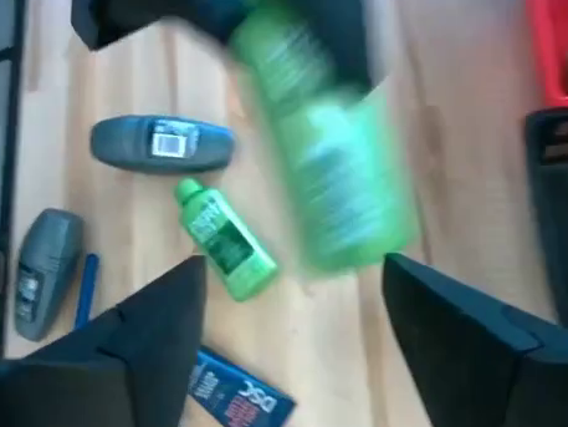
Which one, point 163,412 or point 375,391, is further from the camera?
point 375,391

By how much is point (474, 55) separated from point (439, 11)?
0.04 meters

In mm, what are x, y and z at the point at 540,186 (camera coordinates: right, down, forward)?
(148, -16, 238)

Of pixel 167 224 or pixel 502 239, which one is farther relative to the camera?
pixel 167 224

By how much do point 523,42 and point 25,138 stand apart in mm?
423

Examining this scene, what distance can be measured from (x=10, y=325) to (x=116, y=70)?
0.25 metres

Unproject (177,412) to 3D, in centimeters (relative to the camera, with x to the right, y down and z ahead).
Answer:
(-2.2, 4.1, 8.2)

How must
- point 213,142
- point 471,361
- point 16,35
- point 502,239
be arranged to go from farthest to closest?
point 16,35
point 213,142
point 502,239
point 471,361

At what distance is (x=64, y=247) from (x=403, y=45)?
0.948ft

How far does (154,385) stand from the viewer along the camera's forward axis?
68 mm

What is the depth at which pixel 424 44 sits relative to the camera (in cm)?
27.5

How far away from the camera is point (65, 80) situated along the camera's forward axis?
379 mm

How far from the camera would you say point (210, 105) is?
32.1 centimetres

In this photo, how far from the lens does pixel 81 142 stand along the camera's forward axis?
35.8 centimetres

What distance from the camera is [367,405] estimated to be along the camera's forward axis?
25.0 cm

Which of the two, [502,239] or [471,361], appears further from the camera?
[502,239]

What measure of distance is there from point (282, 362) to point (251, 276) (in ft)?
0.21

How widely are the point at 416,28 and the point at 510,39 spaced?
0.06 meters

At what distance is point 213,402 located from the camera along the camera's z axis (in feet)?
0.86

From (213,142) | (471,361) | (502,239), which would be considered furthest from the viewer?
(213,142)

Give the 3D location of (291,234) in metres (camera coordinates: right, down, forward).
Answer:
(0.005, 0.015, 0.282)

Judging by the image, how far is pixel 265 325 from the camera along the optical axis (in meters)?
0.28

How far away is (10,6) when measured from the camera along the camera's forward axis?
16.73 inches
